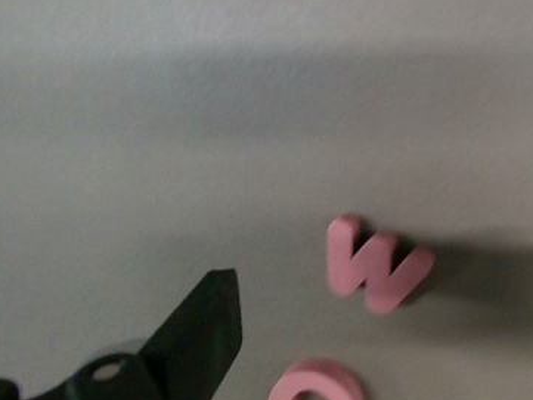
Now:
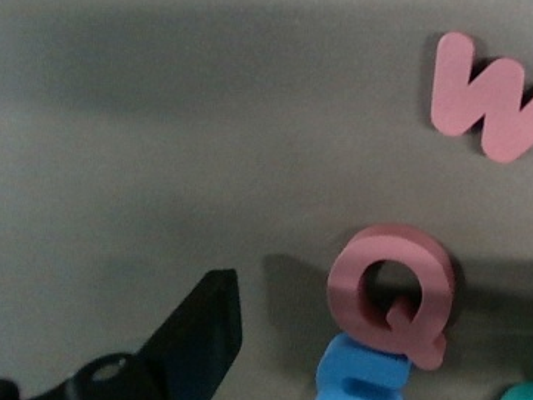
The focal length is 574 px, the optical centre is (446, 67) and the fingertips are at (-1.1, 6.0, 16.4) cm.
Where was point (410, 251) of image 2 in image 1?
[324, 383]
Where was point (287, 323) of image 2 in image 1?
out of view
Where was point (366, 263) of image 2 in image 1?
[294, 393]
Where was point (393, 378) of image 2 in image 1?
out of view
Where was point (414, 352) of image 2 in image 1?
out of view
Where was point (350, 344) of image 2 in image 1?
out of view
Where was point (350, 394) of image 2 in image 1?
out of view
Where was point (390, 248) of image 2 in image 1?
[311, 381]
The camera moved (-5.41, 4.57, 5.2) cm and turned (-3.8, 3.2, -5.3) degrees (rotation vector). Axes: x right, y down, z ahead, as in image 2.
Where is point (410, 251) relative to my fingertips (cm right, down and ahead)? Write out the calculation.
In image 1: (324, 383)
Lens distortion: small
With the camera's turn undone = (324, 383) rotated by (3.8, -3.2, 5.3) degrees = (268, 326)
Parallax in x = 268 - 410 = -142 px
Pixels from centre = 268 - 446 = -178 px
Depth = (focal length · move right - pixels from centre · move ahead) / parallax = (574 · (-5.41) - (-178) · 5.2) / (-142) = (-3105.34 - (-925.6)) / (-142) = -2179.74 / (-142) = 15.4 cm
Right of the camera = (x - centre x) · depth / focal length = (410 - 446) · 15.4 / 574 = -1.0 cm
Down from the camera = (y - centre y) · depth / focal length = (251 - 67) · 15.4 / 574 = 4.9 cm
Offset = (right, down, depth) - fingertips = (-1.0, 4.9, 15.4) - (-1.1, 6.0, 16.4) = (0.1, -1.1, -1.0) cm
Between the fingers? maybe
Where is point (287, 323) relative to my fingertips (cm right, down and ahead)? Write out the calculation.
In image 1: out of view, so can't triangulate
Depth by eye ≈ 16.0 cm
Right of the camera = (x - centre x) · depth / focal length = (287 - 446) · 16.0 / 574 = -4.4 cm
Down from the camera = (y - centre y) · depth / focal length = (323 - 67) · 16.0 / 574 = 7.1 cm
Offset = (right, down, depth) - fingertips = (-4.4, 7.1, 16.0) - (-1.1, 6.0, 16.4) = (-3.3, 1.1, -0.4) cm
Between the fingers? maybe
